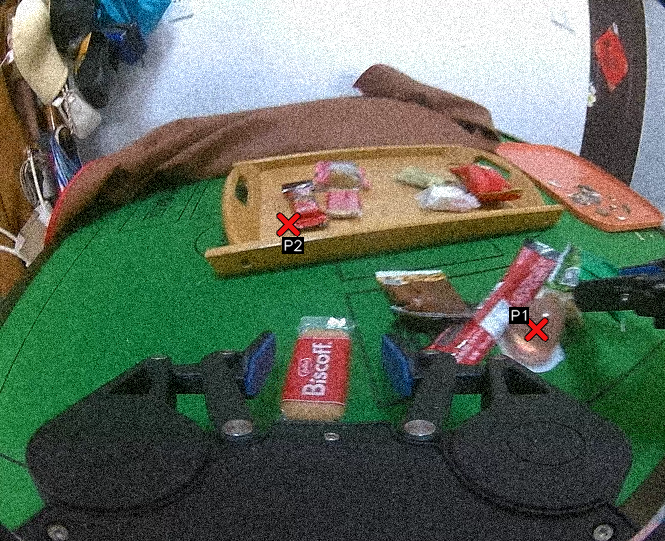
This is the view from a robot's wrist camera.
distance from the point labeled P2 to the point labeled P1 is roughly 23.6 cm
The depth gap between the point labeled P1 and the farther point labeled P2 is 14.7 cm.
